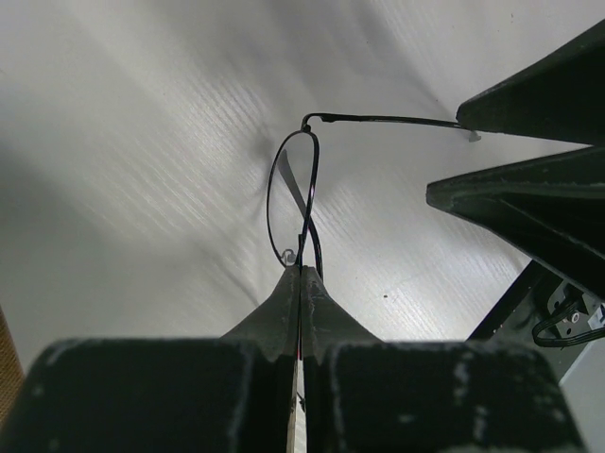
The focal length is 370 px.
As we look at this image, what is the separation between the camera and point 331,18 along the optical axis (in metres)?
0.178

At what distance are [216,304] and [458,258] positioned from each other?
168 millimetres

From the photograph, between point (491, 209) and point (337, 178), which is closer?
point (491, 209)

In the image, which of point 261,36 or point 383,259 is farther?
point 383,259

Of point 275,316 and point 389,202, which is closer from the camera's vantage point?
point 275,316

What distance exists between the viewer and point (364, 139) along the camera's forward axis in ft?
0.660

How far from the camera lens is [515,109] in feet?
0.518

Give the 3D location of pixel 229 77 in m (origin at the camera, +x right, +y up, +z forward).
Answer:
(-0.033, 0.066, 0.164)

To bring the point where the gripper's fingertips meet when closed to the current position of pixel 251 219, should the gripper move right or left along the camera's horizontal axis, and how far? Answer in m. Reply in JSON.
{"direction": "left", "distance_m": 0.023}

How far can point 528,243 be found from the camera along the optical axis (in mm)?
138

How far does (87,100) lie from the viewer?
142mm

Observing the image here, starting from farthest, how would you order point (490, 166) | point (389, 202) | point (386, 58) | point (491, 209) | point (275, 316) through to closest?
point (490, 166) > point (389, 202) > point (386, 58) > point (491, 209) > point (275, 316)

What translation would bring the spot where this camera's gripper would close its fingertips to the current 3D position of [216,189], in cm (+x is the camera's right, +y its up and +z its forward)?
(-3.8, 3.5, 2.2)

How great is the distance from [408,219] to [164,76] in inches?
6.12

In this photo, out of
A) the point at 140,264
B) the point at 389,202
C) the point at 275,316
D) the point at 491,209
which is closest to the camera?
the point at 275,316

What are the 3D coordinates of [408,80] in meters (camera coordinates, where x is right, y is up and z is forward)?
(0.059, 0.081, 0.205)

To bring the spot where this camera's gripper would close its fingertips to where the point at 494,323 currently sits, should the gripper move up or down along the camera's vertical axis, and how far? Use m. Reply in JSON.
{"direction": "down", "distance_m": 0.059}

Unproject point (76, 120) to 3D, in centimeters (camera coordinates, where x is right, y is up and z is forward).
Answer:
(-8.7, 4.1, 14.2)

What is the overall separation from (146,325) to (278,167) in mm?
98

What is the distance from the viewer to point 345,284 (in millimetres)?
218

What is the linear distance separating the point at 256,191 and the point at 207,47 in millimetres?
66

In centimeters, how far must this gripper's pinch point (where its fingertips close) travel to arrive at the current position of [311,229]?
5.2

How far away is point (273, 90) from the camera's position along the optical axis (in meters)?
0.173

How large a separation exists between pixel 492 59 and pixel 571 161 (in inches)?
5.95

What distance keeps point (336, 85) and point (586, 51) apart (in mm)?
102

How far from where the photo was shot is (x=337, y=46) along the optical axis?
0.598ft

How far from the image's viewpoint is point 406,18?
196 mm
